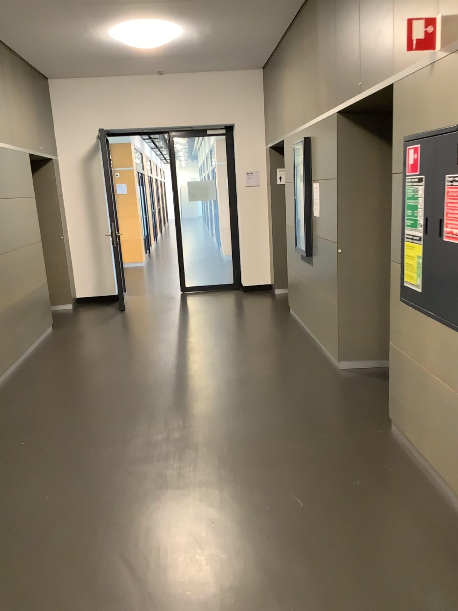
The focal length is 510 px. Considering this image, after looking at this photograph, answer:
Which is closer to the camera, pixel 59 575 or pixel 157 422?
pixel 59 575

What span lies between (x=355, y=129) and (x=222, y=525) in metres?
3.00

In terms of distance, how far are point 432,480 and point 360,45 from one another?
2611 mm

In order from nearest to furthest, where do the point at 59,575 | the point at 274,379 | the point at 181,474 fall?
1. the point at 59,575
2. the point at 181,474
3. the point at 274,379

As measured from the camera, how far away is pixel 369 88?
2994mm

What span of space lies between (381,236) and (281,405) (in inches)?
63.2

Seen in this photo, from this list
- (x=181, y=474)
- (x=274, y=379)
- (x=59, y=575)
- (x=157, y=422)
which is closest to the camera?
(x=59, y=575)

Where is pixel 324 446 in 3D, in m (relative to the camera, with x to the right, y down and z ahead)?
(0.58, 0.89, 3.07)

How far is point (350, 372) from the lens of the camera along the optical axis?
426 centimetres

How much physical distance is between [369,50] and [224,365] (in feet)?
9.00

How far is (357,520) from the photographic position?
239cm

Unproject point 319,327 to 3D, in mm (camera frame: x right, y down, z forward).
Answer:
(865, 266, 4793)

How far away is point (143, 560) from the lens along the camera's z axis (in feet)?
7.28

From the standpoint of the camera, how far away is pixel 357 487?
2.65 m

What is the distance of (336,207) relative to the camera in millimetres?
4078

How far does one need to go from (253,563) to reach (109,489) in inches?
37.8

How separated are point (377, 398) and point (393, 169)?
5.76ft

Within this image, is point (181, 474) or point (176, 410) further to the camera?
point (176, 410)

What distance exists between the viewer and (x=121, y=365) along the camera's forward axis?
4.72 meters

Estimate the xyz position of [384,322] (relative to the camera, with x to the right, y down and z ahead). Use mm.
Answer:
(1321, 198, 4301)

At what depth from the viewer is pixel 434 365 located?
101 inches

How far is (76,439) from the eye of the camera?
3.34m
